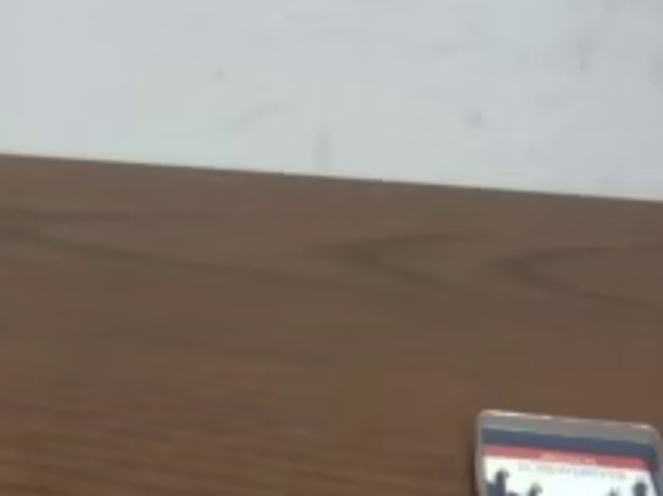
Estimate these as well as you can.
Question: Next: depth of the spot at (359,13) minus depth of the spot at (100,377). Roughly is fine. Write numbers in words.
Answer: fifteen centimetres

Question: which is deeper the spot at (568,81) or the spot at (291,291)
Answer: the spot at (568,81)

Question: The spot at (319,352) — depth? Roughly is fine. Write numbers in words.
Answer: forty-five centimetres

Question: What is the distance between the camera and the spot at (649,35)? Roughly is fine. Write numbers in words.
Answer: fifty-six centimetres

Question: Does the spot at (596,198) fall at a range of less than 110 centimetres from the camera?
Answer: yes

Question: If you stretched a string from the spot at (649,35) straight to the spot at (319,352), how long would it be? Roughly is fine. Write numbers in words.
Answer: twenty-seven centimetres

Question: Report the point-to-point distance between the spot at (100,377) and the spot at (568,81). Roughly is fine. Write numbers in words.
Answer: thirty-one centimetres

